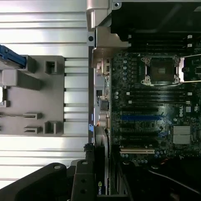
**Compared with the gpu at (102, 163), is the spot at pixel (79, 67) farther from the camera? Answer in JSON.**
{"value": true}

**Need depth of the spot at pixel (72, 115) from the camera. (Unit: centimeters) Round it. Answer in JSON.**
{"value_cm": 43}

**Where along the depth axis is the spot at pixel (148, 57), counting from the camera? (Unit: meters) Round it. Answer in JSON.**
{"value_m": 0.41}

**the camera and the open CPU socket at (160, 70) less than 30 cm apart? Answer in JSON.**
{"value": false}

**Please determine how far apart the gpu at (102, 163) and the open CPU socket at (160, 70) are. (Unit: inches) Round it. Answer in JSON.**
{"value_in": 13}

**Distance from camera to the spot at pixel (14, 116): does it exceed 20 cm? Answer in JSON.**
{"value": true}

